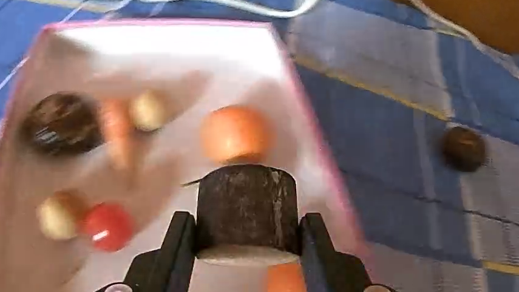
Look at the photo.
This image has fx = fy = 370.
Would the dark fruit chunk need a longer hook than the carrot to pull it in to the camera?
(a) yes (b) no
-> (b)
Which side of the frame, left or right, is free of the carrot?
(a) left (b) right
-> (b)
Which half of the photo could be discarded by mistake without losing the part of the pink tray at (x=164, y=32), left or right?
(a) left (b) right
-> (b)
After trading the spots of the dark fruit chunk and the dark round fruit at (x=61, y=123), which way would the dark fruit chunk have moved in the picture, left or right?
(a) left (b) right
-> (a)
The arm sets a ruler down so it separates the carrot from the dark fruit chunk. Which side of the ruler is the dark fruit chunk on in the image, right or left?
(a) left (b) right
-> (b)
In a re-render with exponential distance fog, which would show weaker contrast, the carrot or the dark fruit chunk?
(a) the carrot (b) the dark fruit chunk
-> (a)
